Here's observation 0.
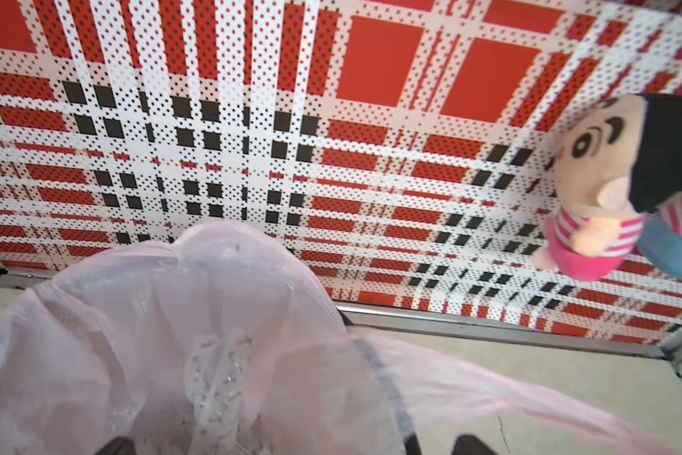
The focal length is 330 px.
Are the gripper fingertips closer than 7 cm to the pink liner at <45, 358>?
nope
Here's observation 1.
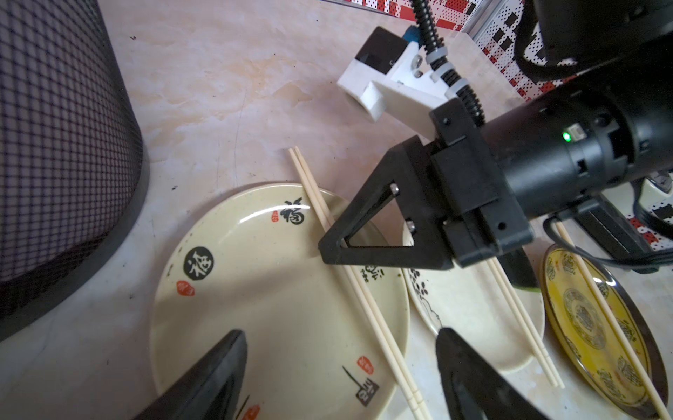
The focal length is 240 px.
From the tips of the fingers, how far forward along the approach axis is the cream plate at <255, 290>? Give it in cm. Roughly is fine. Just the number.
5
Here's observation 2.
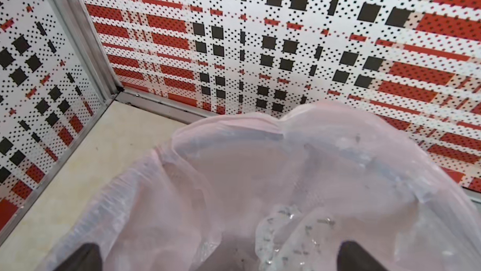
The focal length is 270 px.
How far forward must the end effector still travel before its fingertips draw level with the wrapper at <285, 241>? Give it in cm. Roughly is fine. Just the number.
8
